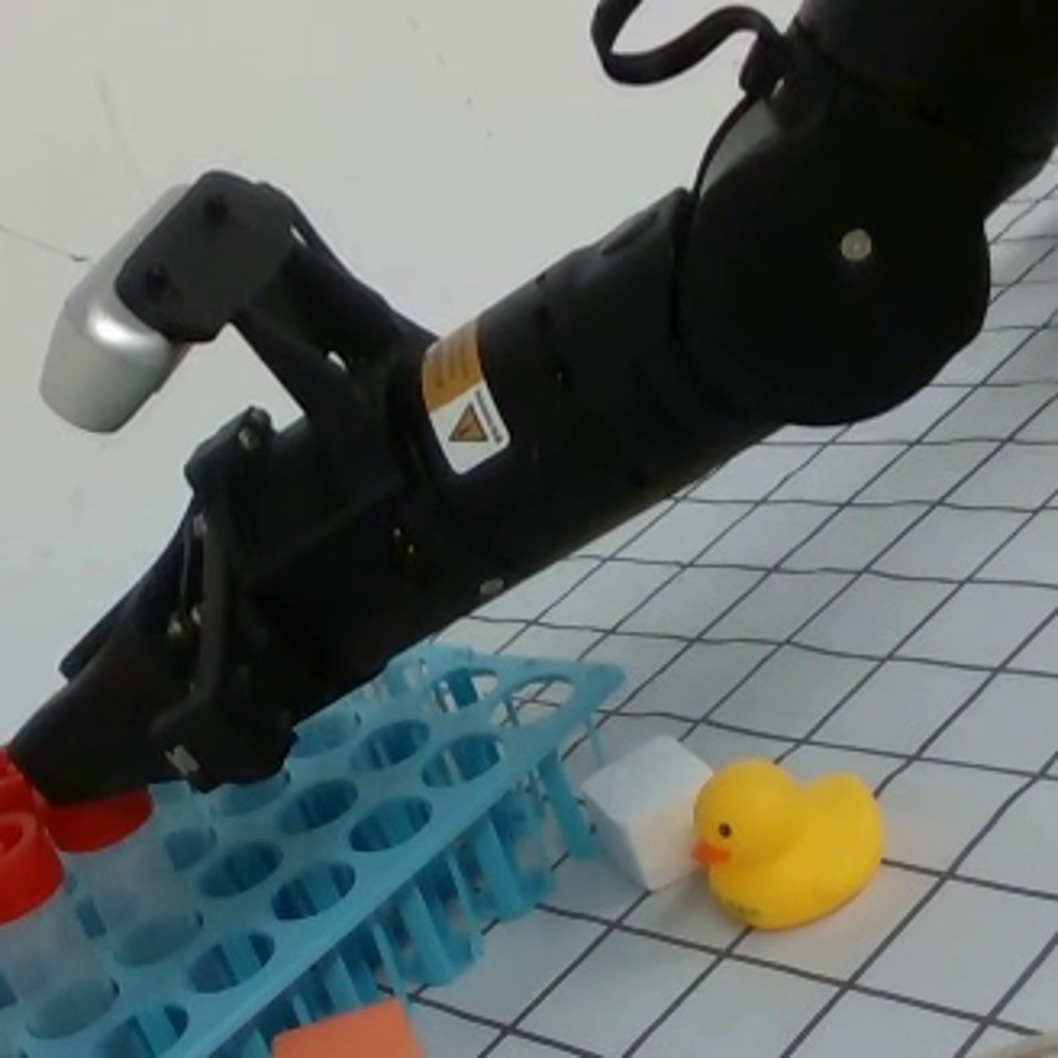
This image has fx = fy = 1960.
For a two-finger grasp, how wide is the white cube at <640, 795>?
3.4 centimetres.
How far away does the white cube at <640, 795> sit from the point where this was shot?
55.9 centimetres.
